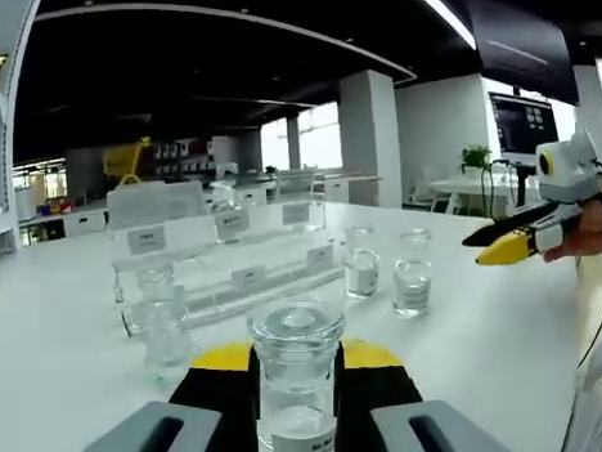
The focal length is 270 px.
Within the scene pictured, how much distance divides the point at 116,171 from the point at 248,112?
155.99 inches

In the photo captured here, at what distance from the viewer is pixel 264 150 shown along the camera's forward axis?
569.7 centimetres

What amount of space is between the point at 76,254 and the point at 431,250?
2.855 feet

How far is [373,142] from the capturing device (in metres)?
3.931

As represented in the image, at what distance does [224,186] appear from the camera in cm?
37.4

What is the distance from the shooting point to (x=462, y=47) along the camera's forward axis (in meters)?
2.923

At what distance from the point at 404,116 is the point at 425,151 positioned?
0.828 meters

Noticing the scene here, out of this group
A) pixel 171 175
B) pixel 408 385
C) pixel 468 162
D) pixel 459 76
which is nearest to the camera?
pixel 408 385

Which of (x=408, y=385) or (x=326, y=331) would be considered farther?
(x=326, y=331)

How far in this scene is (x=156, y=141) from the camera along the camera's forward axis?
15.383 ft

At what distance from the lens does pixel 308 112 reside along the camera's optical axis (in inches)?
215.00

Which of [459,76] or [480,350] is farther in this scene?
[459,76]

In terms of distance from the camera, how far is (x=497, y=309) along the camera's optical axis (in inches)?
9.71

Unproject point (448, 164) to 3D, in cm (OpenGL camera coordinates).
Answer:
(263.1, 105.9, -425.0)

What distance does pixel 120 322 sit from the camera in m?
0.273

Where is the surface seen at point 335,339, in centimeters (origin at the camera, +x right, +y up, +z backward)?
(1.3, -4.2, -9.5)

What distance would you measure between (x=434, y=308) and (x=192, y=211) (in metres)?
1.071
